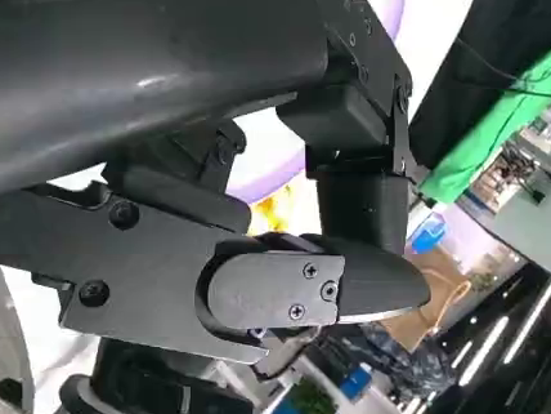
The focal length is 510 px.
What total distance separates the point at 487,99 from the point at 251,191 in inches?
25.24

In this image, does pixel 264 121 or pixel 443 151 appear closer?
pixel 264 121

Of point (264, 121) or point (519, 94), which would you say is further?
point (519, 94)

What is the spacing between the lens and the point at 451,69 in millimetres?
896

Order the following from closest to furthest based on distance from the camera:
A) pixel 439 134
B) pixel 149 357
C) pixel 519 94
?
pixel 149 357, pixel 519 94, pixel 439 134

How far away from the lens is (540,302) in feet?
16.85

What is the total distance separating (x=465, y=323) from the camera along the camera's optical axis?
244.88 inches

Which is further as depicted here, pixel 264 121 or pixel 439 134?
pixel 439 134

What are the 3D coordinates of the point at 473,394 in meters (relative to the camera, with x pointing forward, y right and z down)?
(5.447, 2.218, 2.115)

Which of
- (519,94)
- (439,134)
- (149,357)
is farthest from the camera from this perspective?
(439,134)

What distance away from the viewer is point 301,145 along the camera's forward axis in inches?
17.41

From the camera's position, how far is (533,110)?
3.623 ft

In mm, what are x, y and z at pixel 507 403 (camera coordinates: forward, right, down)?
(4725, 2285, 1944)

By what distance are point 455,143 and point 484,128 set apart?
7.5 cm

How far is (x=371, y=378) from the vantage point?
18.544 feet

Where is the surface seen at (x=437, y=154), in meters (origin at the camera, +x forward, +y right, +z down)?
(1.025, 0.335, -0.110)

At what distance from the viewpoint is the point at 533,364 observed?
490.7 cm

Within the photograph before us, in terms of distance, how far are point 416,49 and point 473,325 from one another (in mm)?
6208

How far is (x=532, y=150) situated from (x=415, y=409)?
15.999ft

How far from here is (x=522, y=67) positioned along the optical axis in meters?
0.81

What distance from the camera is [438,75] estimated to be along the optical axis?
919 millimetres

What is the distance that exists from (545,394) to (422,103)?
4.36m

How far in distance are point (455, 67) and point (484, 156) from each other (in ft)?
0.68
